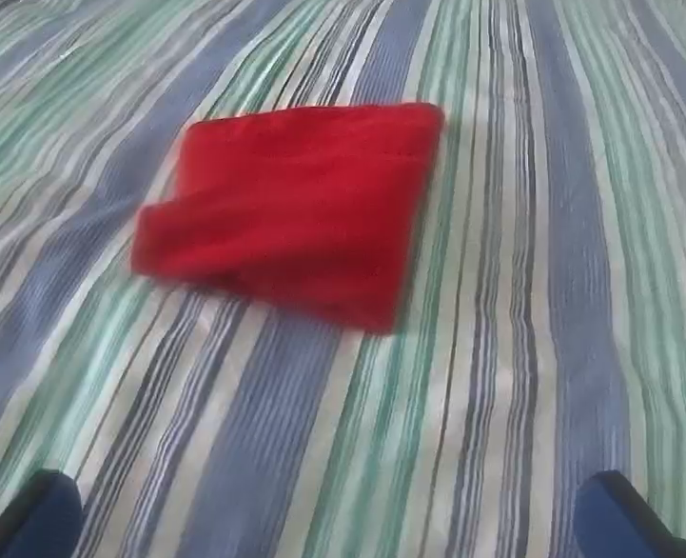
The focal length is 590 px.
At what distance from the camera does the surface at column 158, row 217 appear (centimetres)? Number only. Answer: 43.6
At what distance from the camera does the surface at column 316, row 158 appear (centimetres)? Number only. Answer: 51.4
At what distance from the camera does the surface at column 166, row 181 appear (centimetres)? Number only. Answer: 50.4
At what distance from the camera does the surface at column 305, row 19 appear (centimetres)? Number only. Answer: 74.5
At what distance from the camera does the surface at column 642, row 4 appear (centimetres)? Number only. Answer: 91.0
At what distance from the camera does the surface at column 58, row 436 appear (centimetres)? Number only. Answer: 33.2
